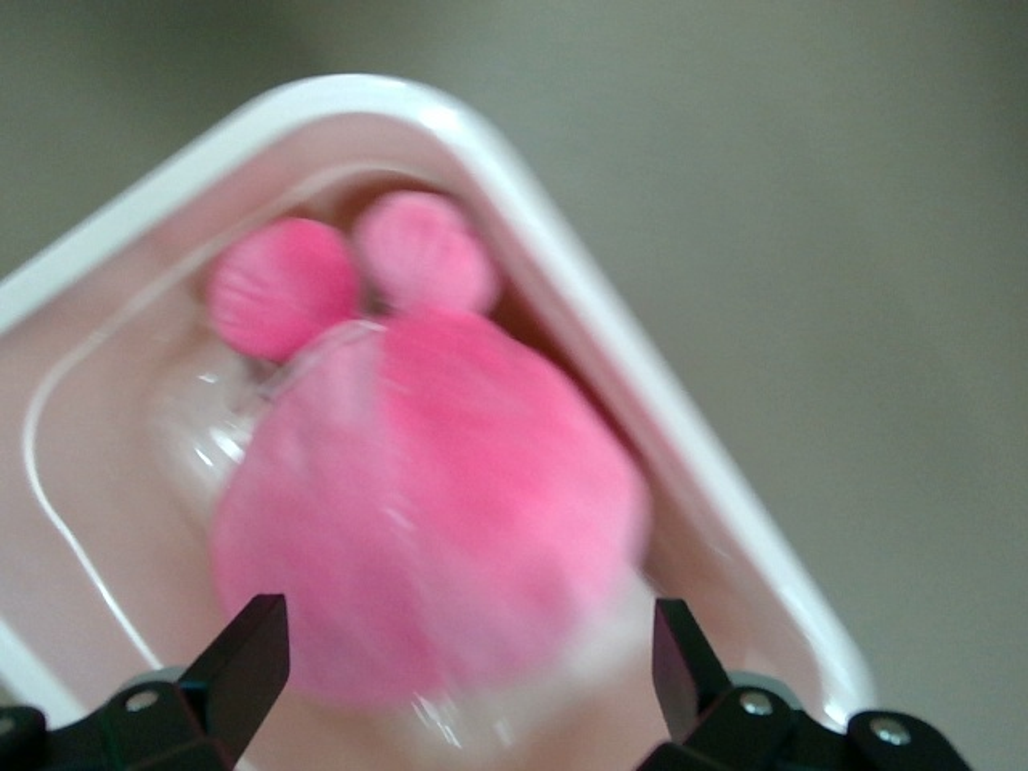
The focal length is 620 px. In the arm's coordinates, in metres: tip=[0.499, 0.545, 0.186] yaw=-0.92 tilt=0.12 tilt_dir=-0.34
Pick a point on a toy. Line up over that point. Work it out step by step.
Toy: at (440, 505)
Spot straight below the gripper: (472, 574)
Offset right in the image ≈ -0.009 m
Offset up in the image ≈ 0.022 m
Image right, in the arm's axes = (cos(yaw), sin(yaw)) = (cos(-0.92), sin(-0.92)) = (0.606, -0.796)
Image up, in the arm's axes = (-sin(yaw), cos(yaw)) = (0.796, 0.606)
Move = offset right * image right + offset up * image up = -0.009 * (0.606, -0.796) + 0.022 * (0.796, 0.606) = (0.012, 0.020) m
New position = tip + move = (0.499, 0.545) + (0.012, 0.020) = (0.511, 0.565) m
Length of the move = sqrt(0.012^2 + 0.020^2) = 0.023 m
Already lined up (within 0.02 m)? 0.023 >= 0.02, so no
